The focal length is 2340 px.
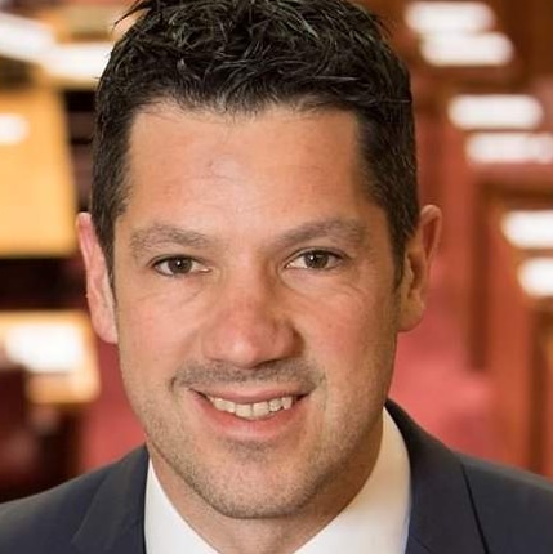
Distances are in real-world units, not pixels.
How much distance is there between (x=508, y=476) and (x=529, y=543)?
0.34 feet

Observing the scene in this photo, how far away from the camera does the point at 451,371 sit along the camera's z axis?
836 cm

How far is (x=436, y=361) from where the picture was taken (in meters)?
8.45

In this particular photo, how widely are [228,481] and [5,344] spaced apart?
17.8ft

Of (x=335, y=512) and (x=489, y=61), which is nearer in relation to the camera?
(x=335, y=512)

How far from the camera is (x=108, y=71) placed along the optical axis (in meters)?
1.93

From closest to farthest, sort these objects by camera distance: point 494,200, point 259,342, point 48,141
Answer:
point 259,342 < point 494,200 < point 48,141

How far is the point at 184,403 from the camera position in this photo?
1856 millimetres

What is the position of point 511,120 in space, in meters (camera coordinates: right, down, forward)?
(0.90, -0.60, 8.99)

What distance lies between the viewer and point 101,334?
1.99 m

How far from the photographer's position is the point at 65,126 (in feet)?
32.7

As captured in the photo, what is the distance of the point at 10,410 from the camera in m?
6.53

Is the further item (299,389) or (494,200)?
(494,200)

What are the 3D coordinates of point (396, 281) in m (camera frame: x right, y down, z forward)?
(0.10, 0.00, 1.91)

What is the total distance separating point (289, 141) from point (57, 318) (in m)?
5.64

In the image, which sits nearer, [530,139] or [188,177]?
[188,177]

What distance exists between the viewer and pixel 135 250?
1879 millimetres

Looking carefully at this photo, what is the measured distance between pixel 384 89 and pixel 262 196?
157 mm

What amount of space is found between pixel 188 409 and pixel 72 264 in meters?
7.79

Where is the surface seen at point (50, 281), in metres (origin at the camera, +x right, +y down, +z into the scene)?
(-0.80, 0.02, 8.25)

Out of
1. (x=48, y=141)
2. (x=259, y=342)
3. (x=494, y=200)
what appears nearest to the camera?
(x=259, y=342)

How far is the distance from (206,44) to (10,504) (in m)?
0.51

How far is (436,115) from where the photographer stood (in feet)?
30.8
